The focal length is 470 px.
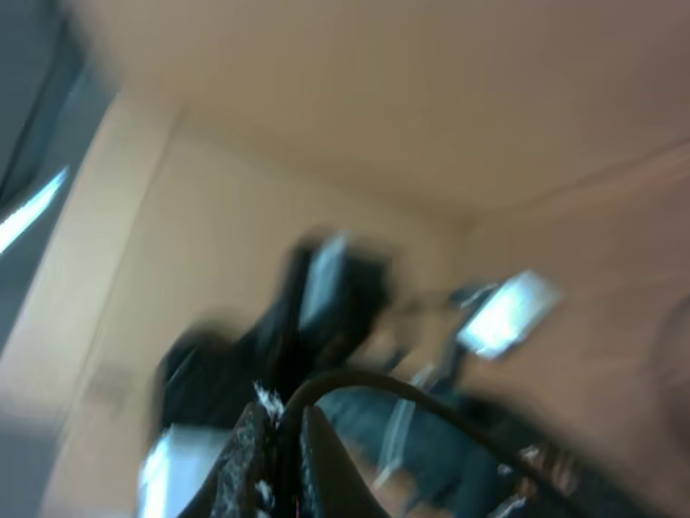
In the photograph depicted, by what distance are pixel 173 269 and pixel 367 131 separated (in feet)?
1.474

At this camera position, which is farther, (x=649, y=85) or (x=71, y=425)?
(x=71, y=425)

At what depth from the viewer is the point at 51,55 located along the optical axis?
8.782 ft

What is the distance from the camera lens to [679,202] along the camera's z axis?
57.9cm

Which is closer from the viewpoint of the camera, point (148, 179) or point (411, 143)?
point (411, 143)

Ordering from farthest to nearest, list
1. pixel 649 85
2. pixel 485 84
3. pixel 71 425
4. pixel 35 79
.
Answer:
pixel 35 79, pixel 71 425, pixel 485 84, pixel 649 85

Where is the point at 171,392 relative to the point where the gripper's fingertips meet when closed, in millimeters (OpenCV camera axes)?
(-87, 40, 158)

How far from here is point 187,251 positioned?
892mm

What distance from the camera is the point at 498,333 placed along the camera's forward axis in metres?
0.271

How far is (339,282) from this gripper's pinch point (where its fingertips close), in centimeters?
18.5

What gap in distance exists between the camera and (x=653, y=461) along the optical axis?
0.503 m

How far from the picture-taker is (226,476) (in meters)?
0.063

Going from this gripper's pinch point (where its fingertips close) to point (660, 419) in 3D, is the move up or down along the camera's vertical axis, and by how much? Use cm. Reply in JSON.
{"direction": "down", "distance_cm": 13.0}

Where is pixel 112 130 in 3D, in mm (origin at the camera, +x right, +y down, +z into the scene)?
(-471, -261, 898)

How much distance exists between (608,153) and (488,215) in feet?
1.203

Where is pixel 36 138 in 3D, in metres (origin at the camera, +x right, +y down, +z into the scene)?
(-1.875, -0.732, 2.638)

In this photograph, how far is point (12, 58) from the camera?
2.481 metres

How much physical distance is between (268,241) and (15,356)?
528mm

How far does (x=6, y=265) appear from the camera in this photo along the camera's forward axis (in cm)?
302.8

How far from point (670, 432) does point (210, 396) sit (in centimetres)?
47.5

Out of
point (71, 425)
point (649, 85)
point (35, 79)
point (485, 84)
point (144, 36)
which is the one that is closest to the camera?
point (649, 85)

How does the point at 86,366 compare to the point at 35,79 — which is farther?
the point at 35,79

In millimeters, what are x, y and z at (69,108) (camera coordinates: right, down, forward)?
(-1707, -934, 2713)

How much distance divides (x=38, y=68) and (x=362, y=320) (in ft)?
10.594

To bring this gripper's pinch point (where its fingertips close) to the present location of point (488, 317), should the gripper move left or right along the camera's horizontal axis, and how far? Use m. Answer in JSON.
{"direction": "right", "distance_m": 0.090}

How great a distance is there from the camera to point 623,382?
0.569 metres

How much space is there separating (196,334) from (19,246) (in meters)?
3.574
